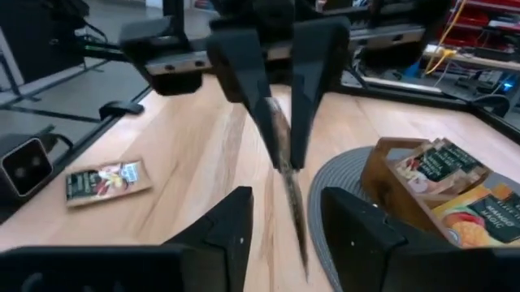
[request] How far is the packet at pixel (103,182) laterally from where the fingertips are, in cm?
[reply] left by 17.4 cm
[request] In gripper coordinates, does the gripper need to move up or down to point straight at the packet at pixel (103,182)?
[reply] down
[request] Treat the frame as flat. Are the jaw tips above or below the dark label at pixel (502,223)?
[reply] above
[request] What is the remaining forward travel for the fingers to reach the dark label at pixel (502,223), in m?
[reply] about 0.089 m
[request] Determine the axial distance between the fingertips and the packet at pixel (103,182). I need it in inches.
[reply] about 5.8 in
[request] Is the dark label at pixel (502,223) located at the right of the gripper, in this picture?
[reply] yes
